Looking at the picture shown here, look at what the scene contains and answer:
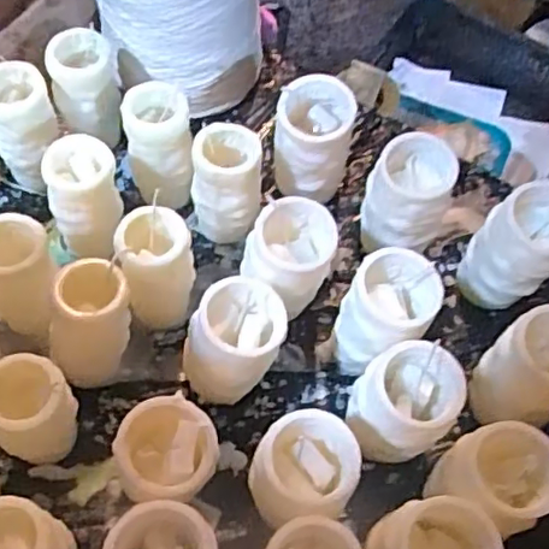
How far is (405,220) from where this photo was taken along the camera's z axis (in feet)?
1.76

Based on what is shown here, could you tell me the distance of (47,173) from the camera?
0.50m

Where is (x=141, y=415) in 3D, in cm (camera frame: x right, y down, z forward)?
(-8.1, 8.6, 41.8)

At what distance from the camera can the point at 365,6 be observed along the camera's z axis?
1.76m

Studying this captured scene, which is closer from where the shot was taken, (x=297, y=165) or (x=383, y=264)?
(x=383, y=264)

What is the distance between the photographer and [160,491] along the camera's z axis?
40.5cm

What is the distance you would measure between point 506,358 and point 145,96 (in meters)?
0.33

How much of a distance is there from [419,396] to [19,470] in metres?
0.29

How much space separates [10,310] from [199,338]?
151 millimetres

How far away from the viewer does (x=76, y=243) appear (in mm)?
557

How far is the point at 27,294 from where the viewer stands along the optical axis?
18.78 inches

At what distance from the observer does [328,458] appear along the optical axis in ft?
1.47

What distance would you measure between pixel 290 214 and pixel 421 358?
0.450 ft

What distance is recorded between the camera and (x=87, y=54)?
1.866 feet

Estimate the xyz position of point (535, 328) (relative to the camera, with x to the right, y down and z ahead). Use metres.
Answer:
(0.174, 0.036, 0.476)

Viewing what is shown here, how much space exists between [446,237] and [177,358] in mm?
260

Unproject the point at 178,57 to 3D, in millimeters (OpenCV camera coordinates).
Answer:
(-80, -179, 575)

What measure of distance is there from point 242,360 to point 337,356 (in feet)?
0.37

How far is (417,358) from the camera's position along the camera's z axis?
46.6cm
